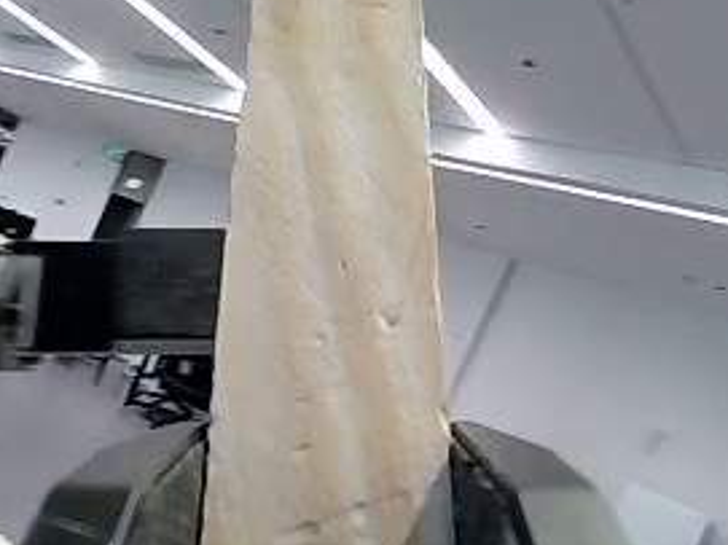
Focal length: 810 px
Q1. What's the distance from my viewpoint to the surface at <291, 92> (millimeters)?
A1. Roughly 115 mm.

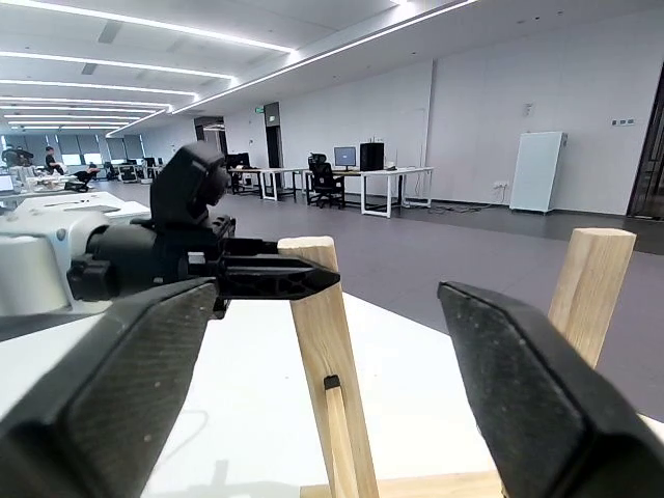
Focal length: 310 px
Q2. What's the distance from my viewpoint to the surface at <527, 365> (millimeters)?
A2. Roughly 60 mm.

